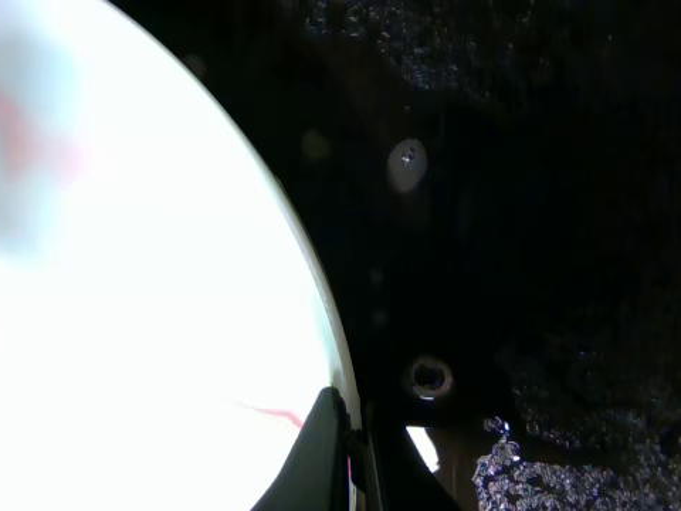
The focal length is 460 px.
Can you tell if point <195, 58> is more than 15 centimetres away from the camera? Write 1 for yes and 0 for no.

0

I need to know which is nearer the camera, point <511, 41> or point <3, 58>.

point <511, 41>

Give me the direct distance from point <115, 442> to point <427, 57>. Round it. Spell it out.

twelve centimetres

how far is it point <511, 41> to point <195, 58>
Round it. Spell it out.

six centimetres

How far do you reckon point <185, 125> is from point <3, 58>? Round it. Spell it out.

five centimetres

